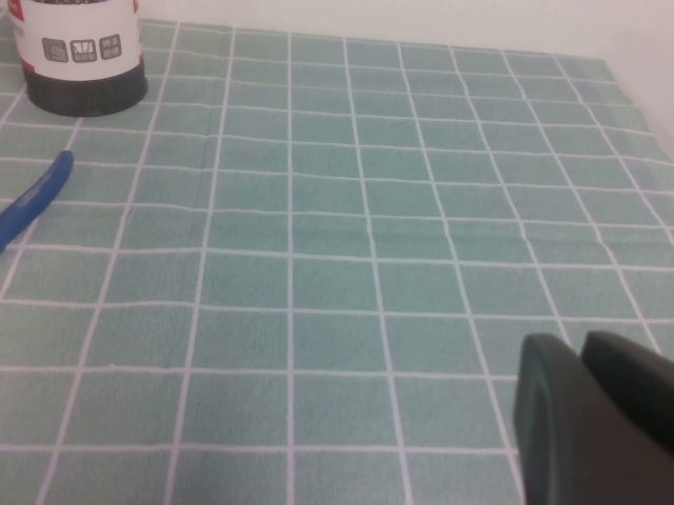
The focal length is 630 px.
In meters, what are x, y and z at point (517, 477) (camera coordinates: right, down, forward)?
(0.078, 0.090, 0.263)

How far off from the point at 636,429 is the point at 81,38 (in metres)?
0.391

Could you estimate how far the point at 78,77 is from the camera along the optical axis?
402mm

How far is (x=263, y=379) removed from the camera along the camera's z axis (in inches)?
11.17

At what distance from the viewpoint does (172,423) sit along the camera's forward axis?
263mm

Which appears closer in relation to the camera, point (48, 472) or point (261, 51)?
point (48, 472)

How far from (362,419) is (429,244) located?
0.128 meters

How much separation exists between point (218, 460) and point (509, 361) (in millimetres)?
145

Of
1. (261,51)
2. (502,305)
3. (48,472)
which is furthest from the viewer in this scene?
(261,51)

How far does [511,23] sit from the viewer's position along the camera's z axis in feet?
1.817

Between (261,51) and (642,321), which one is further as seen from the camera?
(261,51)

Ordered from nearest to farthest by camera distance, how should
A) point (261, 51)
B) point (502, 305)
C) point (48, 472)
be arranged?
point (48, 472), point (502, 305), point (261, 51)

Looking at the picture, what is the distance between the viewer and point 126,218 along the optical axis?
1.161 feet

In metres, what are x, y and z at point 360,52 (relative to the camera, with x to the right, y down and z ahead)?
(0.028, -0.179, 0.549)

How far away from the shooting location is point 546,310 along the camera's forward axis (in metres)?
0.337

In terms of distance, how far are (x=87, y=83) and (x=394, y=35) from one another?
0.897 feet

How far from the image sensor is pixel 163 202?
0.368 m

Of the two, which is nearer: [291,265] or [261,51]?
[291,265]

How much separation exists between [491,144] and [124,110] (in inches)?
10.12

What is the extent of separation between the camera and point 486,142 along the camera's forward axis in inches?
18.03

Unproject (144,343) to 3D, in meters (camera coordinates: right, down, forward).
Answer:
(-0.084, 0.039, 0.292)

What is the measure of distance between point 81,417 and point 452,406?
158 millimetres

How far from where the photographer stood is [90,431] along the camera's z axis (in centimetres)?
25.6
